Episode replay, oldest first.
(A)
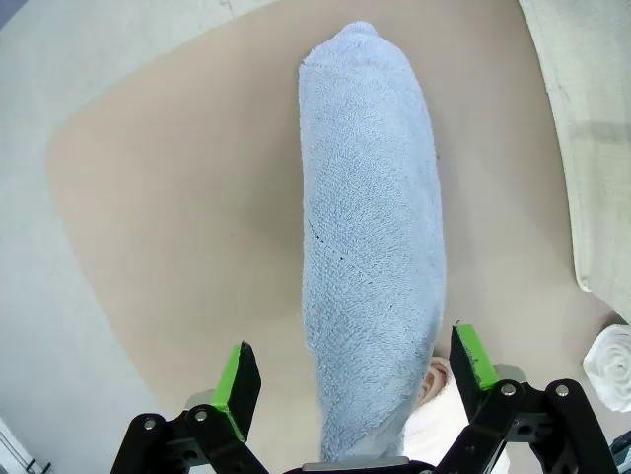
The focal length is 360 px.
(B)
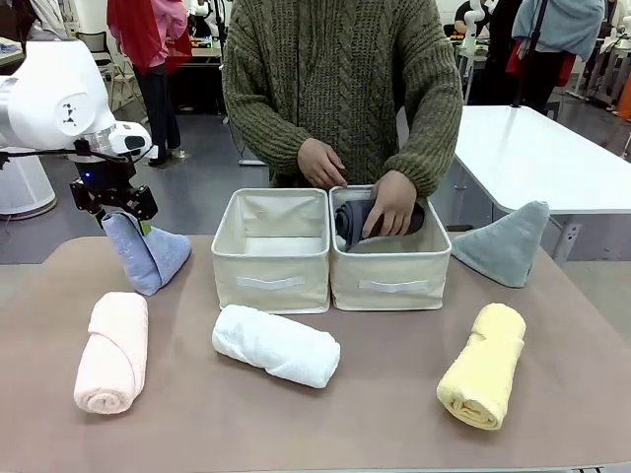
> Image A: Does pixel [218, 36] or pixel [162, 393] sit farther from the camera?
Pixel [162, 393].
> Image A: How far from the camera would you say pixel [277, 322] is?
About 29.7 centimeters.
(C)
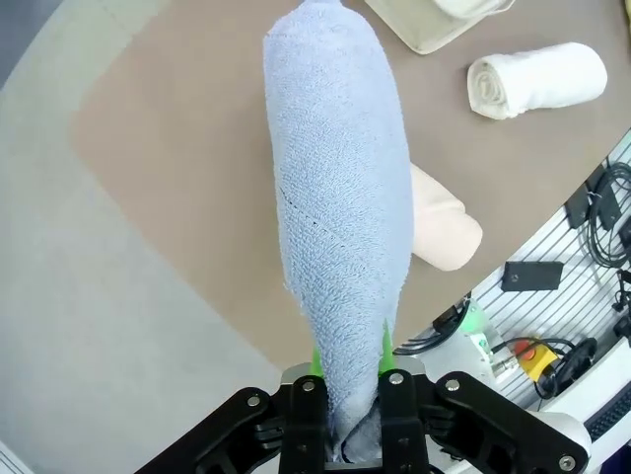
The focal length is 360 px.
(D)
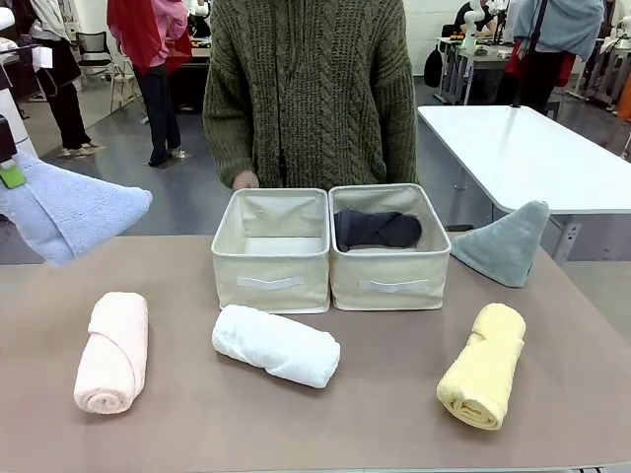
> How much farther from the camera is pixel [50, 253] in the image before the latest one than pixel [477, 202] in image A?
113.6 centimeters.
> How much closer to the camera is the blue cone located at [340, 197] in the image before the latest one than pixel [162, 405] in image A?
21.5 centimeters.
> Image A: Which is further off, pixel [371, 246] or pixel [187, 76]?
Pixel [187, 76].
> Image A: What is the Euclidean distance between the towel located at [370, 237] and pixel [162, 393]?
About 32.9 centimeters.
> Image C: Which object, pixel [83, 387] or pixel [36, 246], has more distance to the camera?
Pixel [83, 387].
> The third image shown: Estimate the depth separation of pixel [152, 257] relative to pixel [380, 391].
About 127.2 centimeters.
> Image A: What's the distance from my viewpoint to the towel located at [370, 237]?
About 13.7 centimeters.
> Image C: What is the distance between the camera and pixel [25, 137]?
About 123.4 centimeters.
